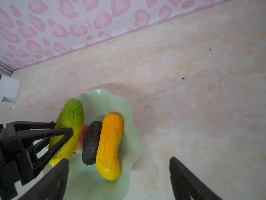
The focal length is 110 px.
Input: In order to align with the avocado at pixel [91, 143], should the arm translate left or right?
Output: left
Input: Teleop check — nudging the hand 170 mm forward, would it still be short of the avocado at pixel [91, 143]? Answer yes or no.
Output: no
